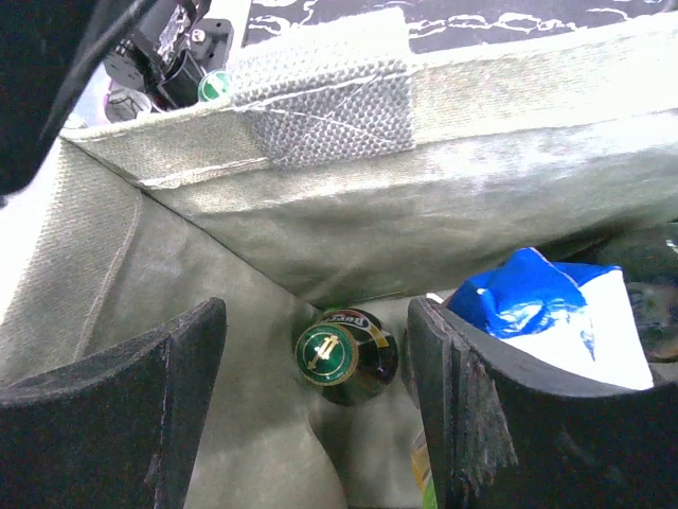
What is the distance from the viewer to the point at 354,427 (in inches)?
13.62

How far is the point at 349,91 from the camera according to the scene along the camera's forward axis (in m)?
0.09

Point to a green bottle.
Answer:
(341,355)

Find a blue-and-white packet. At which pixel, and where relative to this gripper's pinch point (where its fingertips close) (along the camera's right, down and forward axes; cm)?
[551,313], offset (7.6, 0.1, -1.6)

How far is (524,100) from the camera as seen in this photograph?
0.10 m

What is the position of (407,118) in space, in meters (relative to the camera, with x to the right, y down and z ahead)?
(0.016, -0.034, 0.100)

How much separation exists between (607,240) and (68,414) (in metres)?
0.21

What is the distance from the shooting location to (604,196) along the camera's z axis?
15.9 centimetres

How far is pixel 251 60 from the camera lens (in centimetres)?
8.9

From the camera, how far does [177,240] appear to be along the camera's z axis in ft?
0.44

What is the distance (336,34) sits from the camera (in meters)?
0.09

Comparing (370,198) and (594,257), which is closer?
(370,198)

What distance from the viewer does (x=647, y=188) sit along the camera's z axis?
0.505 feet

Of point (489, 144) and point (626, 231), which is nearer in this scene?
point (489, 144)

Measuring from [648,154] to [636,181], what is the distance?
0.067 ft

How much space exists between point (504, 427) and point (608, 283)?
94mm

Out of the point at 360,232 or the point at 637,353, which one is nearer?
the point at 637,353

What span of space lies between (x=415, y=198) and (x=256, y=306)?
10.0 centimetres

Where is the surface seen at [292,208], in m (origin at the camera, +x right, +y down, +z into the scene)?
(-0.016, -0.017, 0.139)
